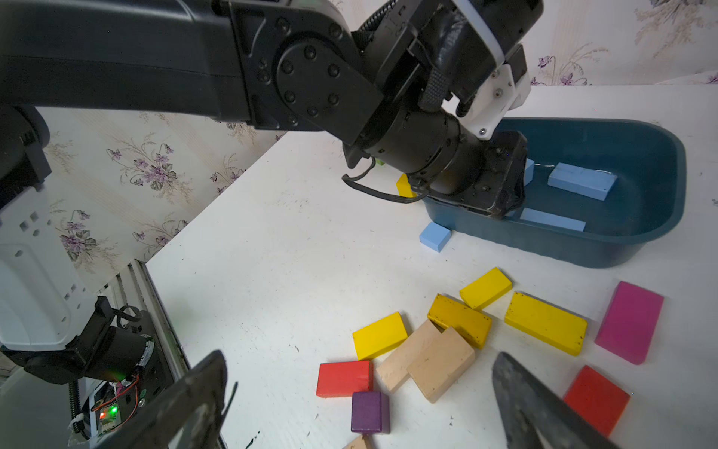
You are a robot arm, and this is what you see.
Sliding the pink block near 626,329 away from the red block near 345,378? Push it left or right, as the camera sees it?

right

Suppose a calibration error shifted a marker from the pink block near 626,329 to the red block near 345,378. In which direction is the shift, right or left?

left

